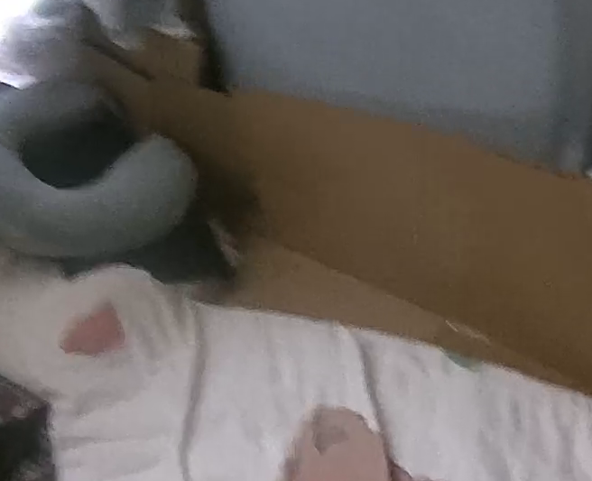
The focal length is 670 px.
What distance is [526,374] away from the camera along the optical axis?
669 mm

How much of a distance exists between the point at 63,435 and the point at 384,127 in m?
0.468

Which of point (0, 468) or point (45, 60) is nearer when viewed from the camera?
point (0, 468)

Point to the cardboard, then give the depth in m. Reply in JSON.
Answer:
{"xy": [521, 247], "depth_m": 0.635}

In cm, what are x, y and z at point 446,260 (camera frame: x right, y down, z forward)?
(16.3, 1.9, 72.0)

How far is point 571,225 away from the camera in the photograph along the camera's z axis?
1.898 ft

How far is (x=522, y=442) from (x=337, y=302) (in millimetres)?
297

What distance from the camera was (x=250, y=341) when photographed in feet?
2.426

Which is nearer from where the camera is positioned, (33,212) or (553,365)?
(553,365)

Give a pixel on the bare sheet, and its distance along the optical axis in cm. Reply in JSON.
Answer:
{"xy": [430, 410], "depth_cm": 63.9}

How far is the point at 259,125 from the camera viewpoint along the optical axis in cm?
81.6

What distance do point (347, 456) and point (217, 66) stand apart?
1.673 ft

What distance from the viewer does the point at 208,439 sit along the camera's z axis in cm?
64.4

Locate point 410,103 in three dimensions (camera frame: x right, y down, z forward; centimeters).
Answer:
(11.7, -14.8, 69.2)

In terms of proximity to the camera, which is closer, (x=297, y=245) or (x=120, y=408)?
(x=120, y=408)

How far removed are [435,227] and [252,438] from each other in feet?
0.960

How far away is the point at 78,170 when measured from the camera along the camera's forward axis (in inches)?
32.99

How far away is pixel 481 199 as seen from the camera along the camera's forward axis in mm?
646

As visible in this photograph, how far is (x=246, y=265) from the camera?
89.1cm
